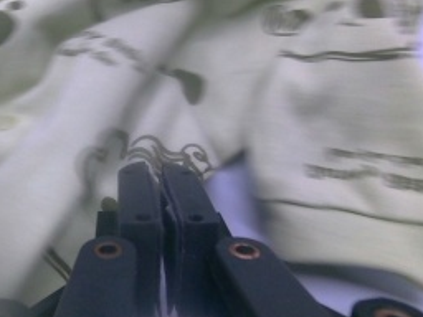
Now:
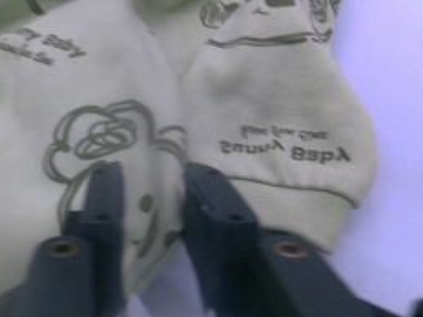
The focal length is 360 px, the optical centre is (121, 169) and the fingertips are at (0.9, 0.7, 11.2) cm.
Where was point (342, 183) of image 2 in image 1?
out of view
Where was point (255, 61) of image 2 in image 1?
[344, 78]
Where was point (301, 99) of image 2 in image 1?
[396, 121]
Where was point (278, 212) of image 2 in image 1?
[378, 248]
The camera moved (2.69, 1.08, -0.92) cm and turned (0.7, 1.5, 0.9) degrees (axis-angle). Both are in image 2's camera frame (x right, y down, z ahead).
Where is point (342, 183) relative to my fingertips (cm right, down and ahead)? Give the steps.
Same point in image 1: out of view, so can't triangulate
Depth by eye ≈ 11.5 cm
Right of the camera = (x - centre x) * depth / focal length = (342 - 121) * 11.5 / 360 = 7.1 cm
Down from the camera = (y - centre y) * depth / focal length = (183 - 169) * 11.5 / 360 = 0.4 cm
Offset = (right, down, depth) - fingertips = (7.1, 0.4, 11.5) - (0.9, 0.7, 11.2) = (6.2, -0.3, 0.3) cm
Between the fingers? no
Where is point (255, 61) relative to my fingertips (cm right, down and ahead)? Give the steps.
Same point in image 1: (344, 78)
Lens distortion: small
Corrected for the turn = (344, 78) rotated by (-0.7, -1.5, -0.9) degrees = (329, 81)
Parallax in x = 329 - 255 = 74 px
Pixels from centre = 329 - 121 = 208 px
Depth = (focal length * move right - pixels from centre * move ahead) / parallax = (360 * 2.69 - 208 * (-0.92)) / 74 = (968.4 - (-191.36)) / 74 = 1159.76 / 74 = 15.7 cm
Right of the camera = (x - centre x) * depth / focal length = (255 - 121) * 15.7 / 360 = 5.8 cm
Down from the camera = (y - centre y) * depth / focal length = (61 - 169) * 15.7 / 360 = -4.7 cm
Offset = (right, down, depth) - fingertips = (5.8, -4.7, 15.7) - (0.9, 0.7, 11.2) = (4.9, -5.4, 4.5) cm
Between the fingers? no
